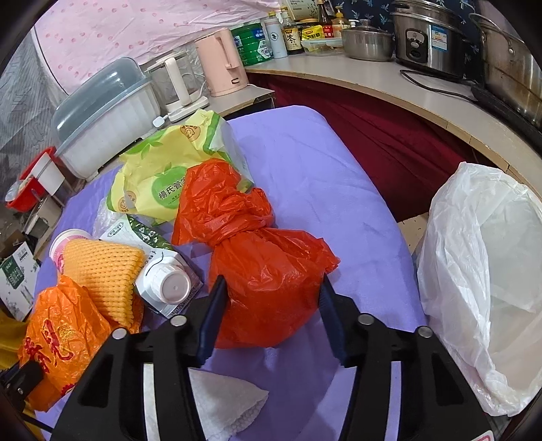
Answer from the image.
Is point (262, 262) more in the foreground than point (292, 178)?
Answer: Yes
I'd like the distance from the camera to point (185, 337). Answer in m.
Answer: The camera is 0.069 m from point (185, 337).
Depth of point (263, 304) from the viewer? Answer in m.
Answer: Roughly 0.101 m from the viewpoint.
